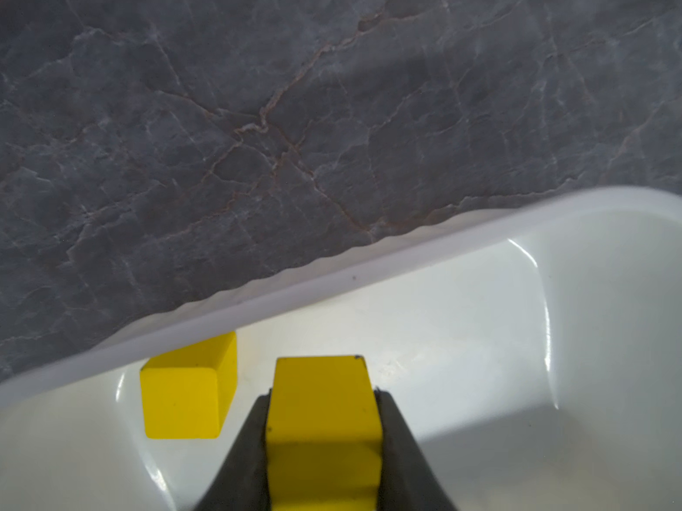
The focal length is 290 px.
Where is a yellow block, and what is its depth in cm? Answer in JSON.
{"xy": [323, 435], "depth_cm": 6.7}
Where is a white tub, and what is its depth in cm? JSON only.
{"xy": [538, 325], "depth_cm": 14.7}
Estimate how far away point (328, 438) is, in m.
0.067
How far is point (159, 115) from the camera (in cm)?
12.7
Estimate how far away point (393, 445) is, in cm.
7.0
